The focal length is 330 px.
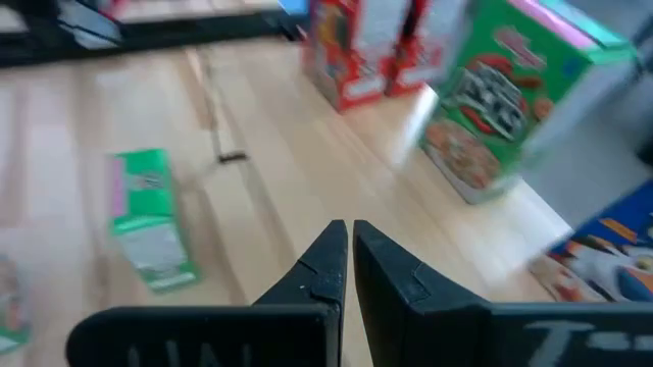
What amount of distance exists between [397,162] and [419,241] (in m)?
0.068

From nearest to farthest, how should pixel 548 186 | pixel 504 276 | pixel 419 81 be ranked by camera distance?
pixel 504 276 < pixel 419 81 < pixel 548 186

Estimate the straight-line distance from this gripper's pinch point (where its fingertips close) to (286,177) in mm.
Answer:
132

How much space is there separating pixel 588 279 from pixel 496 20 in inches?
5.98

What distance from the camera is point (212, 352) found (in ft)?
0.121

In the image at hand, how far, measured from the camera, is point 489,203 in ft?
0.807

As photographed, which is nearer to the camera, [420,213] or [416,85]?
[420,213]

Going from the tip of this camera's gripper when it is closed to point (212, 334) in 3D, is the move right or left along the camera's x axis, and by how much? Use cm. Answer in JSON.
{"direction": "left", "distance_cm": 2.3}

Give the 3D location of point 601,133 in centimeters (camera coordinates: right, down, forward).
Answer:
(166.8, -27.5, 201.7)

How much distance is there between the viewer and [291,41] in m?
0.632

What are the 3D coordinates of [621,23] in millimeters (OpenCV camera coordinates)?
(1863, -975, 2104)

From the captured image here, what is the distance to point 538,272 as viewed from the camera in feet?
0.683

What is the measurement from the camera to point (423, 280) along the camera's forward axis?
0.220 feet

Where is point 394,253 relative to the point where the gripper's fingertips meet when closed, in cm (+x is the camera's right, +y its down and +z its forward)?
(0.6, 0.0, -2.8)

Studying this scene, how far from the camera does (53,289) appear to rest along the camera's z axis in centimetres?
30.1

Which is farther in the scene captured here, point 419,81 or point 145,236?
point 419,81

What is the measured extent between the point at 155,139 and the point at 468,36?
1.262ft

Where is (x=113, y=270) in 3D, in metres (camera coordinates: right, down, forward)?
(-0.204, 0.088, 0.318)

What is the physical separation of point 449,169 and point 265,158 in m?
0.136

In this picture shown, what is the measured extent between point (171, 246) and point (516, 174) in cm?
25.6

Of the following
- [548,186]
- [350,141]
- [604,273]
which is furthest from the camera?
[548,186]

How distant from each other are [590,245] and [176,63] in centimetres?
57.2

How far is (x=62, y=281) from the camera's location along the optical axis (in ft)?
1.003

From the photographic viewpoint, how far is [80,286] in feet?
0.999

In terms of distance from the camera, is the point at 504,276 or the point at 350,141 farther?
the point at 350,141

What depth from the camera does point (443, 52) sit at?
11.53 inches

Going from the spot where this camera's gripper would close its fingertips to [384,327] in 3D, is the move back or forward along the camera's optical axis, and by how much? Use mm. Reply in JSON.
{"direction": "back", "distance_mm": 35}
